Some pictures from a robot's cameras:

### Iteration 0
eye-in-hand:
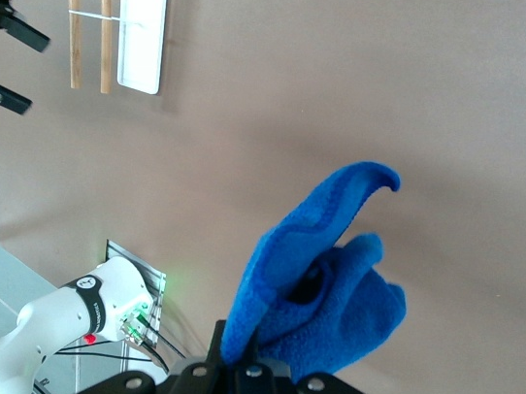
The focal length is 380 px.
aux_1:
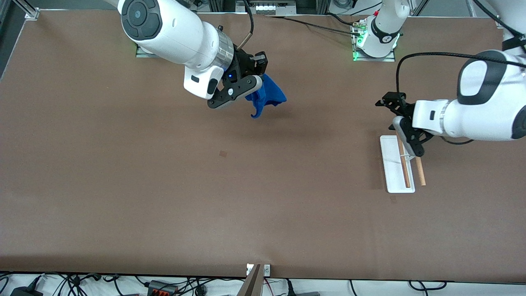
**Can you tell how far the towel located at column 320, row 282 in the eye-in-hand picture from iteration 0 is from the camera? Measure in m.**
Approximately 0.155 metres.

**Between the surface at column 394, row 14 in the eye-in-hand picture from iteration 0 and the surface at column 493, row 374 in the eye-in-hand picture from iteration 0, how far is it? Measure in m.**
Approximately 0.517 metres.


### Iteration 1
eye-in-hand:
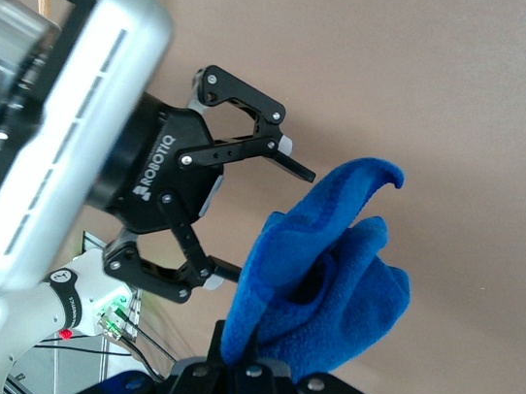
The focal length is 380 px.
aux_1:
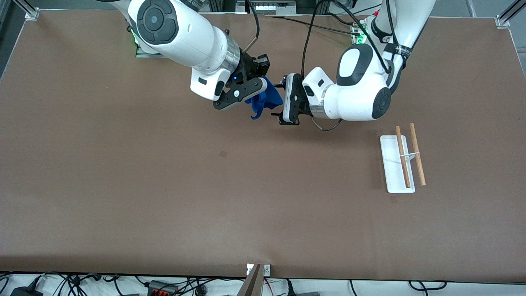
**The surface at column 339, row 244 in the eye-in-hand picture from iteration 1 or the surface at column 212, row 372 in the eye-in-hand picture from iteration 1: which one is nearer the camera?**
The surface at column 212, row 372 in the eye-in-hand picture from iteration 1.

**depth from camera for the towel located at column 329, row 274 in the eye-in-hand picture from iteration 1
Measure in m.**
Approximately 0.153 metres.

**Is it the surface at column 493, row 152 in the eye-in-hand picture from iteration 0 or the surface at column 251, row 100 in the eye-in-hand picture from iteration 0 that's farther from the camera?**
The surface at column 251, row 100 in the eye-in-hand picture from iteration 0.

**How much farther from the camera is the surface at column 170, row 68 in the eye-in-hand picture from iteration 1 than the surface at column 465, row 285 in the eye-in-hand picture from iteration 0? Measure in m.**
0.133 metres.

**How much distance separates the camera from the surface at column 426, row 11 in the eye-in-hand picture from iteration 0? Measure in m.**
Approximately 0.472 metres.

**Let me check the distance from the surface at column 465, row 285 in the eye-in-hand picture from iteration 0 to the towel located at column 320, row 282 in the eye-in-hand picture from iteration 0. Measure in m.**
Approximately 0.455 metres.

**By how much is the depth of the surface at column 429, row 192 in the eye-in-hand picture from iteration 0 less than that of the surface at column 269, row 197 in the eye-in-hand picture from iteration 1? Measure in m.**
0.103 metres.

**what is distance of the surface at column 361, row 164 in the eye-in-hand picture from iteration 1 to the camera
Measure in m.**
Approximately 0.155 metres.

